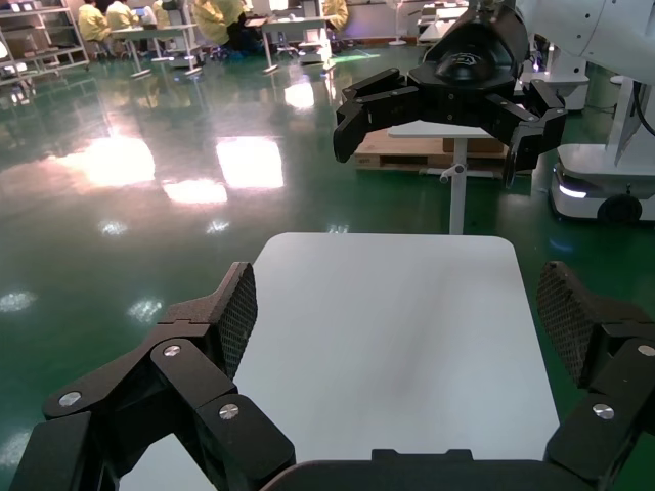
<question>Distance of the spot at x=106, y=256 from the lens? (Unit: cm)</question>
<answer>Roughly 220.3 centimeters</answer>
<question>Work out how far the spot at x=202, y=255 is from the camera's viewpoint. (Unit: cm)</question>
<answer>Roughly 216.6 centimeters</answer>
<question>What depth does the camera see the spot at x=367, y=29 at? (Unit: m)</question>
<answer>Roughly 5.549 meters</answer>
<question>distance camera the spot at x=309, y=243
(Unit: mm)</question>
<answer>Roughly 935 millimeters</answer>
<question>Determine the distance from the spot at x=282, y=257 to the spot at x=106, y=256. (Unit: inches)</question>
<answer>Roughly 63.9 inches</answer>
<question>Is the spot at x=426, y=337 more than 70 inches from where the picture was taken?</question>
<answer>No</answer>
